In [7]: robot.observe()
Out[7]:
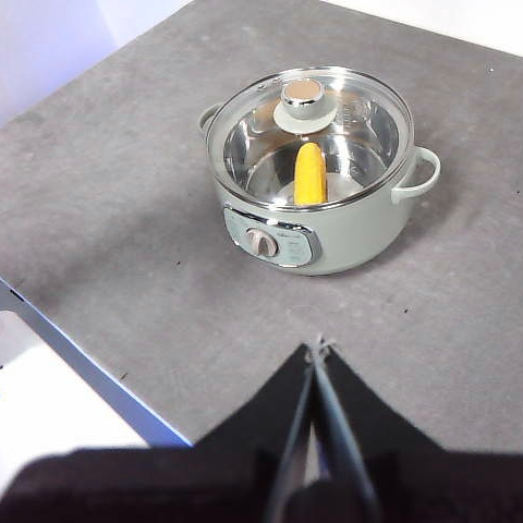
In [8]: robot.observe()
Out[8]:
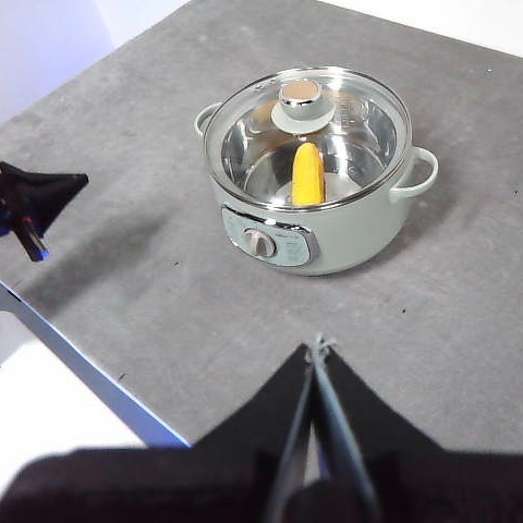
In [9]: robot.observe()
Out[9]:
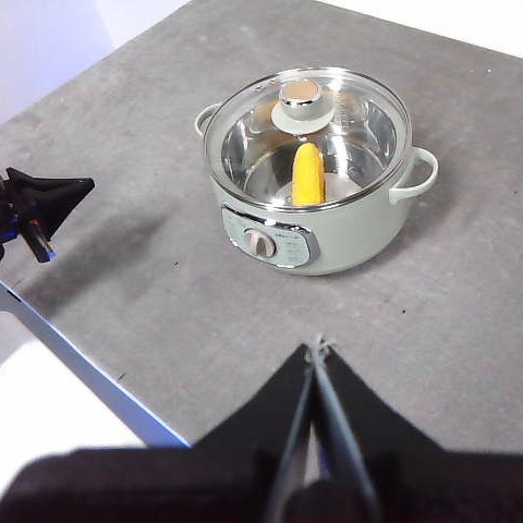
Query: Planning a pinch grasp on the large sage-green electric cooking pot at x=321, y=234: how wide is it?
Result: In reality, the large sage-green electric cooking pot at x=321, y=234 is 24.0 cm wide.
